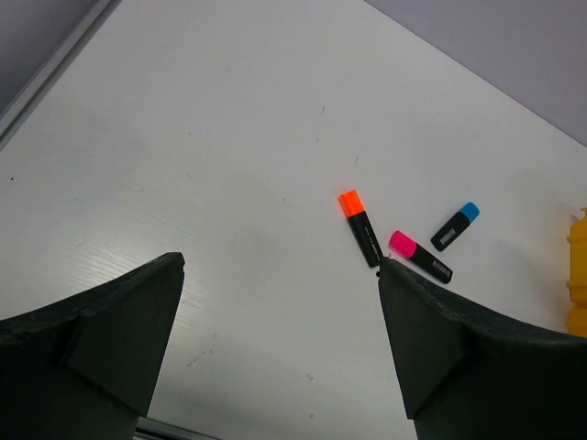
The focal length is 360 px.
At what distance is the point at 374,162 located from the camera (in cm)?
52.6

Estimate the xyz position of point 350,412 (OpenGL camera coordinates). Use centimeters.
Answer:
(6.5, -21.5, -40.8)

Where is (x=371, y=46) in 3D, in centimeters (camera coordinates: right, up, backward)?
(13.1, 29.6, -59.8)

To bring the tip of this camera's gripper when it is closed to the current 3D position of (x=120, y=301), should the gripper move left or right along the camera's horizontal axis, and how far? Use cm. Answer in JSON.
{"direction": "left", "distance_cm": 4.1}

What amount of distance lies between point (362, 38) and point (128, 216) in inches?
18.51

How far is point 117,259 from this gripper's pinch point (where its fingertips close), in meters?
0.278

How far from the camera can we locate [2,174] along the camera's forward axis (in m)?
0.349

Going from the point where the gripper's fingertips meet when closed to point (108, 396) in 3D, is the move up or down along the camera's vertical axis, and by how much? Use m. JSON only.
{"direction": "down", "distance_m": 0.028}

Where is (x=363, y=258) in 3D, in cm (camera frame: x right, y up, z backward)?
(9.2, -4.6, -47.2)

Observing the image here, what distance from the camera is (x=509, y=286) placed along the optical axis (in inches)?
21.78

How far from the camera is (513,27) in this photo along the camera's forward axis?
0.598 meters

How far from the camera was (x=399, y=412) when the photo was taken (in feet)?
1.407

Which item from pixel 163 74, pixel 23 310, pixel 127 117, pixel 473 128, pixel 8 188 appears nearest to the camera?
pixel 23 310

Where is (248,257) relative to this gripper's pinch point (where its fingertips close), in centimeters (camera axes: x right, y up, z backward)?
(-4.6, -2.2, -26.6)

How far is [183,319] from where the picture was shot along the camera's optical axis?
37.2 centimetres

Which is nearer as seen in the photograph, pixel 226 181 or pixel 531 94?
pixel 226 181

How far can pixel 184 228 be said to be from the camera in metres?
0.399

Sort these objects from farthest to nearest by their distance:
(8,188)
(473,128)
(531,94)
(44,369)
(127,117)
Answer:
(531,94) > (473,128) > (127,117) > (8,188) > (44,369)

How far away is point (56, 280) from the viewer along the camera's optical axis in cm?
34.0

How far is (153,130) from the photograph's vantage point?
0.418m

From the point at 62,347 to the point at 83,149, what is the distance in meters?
0.373

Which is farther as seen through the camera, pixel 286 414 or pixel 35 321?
pixel 286 414

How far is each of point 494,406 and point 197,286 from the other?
0.352 m

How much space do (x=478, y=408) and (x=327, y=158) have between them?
0.445m

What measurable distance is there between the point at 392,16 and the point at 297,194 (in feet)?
1.375

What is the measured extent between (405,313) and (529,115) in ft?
2.550

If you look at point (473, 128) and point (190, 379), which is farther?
point (473, 128)
